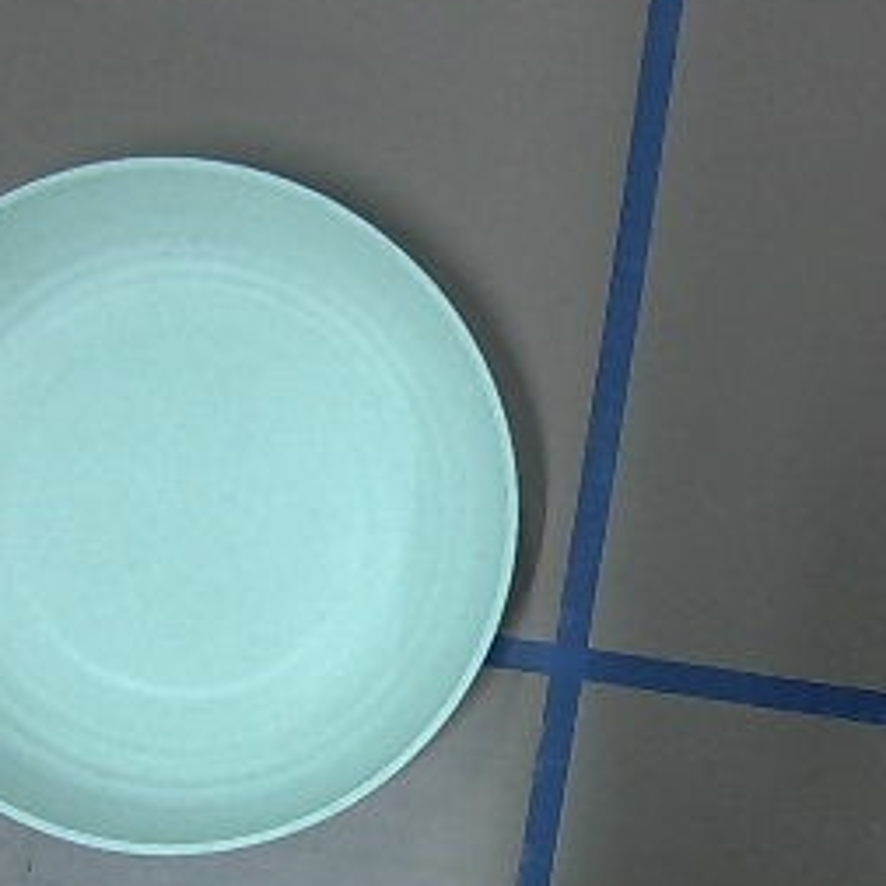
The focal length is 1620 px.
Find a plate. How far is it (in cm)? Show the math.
Location: (169, 464)
Opposite edges: (168, 159), (168, 852)
Size in pixels = 852 − 159 = 693 px
Real size ≈ 20.0 cm
Distance = focal length × real size / size in pixels = 1620 × 20.0 / 693 = 46.8 cm
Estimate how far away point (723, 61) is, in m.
0.49
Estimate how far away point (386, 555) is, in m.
0.49
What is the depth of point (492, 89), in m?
0.49
